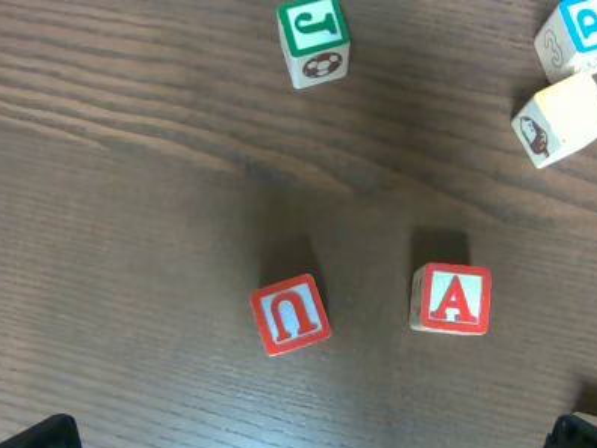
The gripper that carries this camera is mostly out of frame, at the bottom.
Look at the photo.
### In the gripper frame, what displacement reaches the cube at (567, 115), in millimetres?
Go 122 millimetres right, 38 millimetres up and 166 millimetres forward.

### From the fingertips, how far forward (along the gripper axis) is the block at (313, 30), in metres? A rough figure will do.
Estimated 0.19 metres.

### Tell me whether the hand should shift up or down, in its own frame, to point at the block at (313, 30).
Move up.

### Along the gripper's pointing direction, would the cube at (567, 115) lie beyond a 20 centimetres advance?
No

